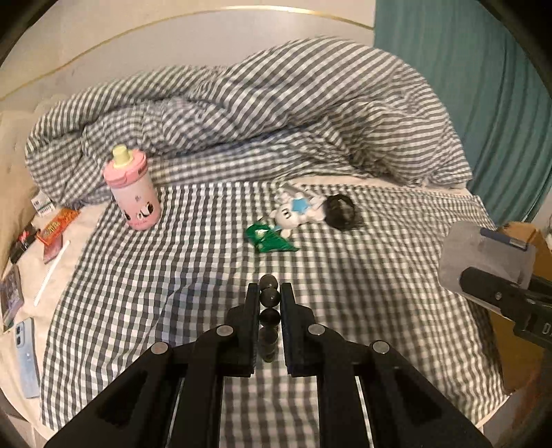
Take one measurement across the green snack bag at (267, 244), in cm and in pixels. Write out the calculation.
True size ~ 3.9 cm
Opposite edges: (261, 252), (277, 233)
Size in the image = sqrt((277 - 261)**2 + (252 - 233)**2) = 25 px
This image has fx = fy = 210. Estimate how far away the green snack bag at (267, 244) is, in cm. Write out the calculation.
Depth = focal length * true size / size in the image = 210 * 3.9 / 25 = 32.8 cm
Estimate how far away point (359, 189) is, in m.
0.439
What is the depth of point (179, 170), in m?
0.401
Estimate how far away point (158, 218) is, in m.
0.387
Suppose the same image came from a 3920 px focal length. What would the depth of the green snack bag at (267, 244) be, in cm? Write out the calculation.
Depth = focal length * true size / size in the image = 3920 * 3.9 / 25 = 611.5 cm
